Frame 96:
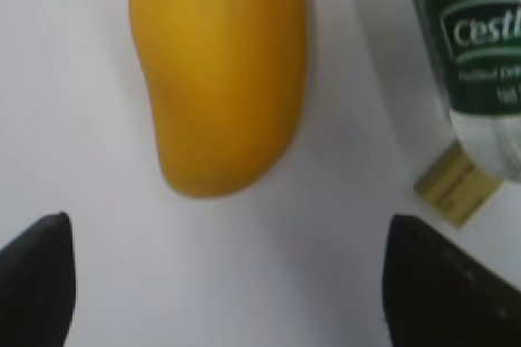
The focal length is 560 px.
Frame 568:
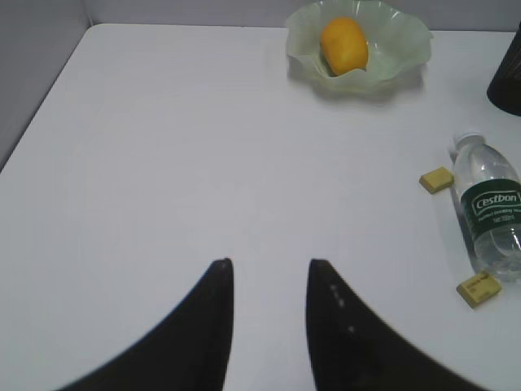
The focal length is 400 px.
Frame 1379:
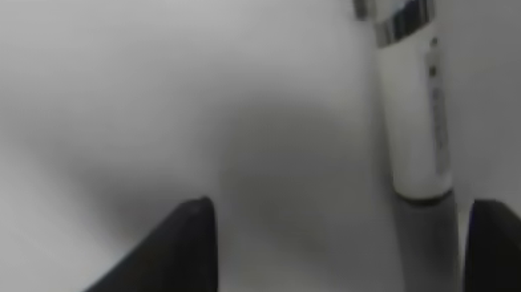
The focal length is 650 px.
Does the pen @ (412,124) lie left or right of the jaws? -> Right.
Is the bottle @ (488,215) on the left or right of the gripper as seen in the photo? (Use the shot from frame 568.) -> Right.
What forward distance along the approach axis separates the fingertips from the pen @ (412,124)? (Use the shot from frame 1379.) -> 0.6 centimetres.
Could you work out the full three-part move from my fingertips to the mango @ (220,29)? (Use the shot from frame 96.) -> Left 0.1 centimetres; up 3.2 centimetres; forward 7.3 centimetres.
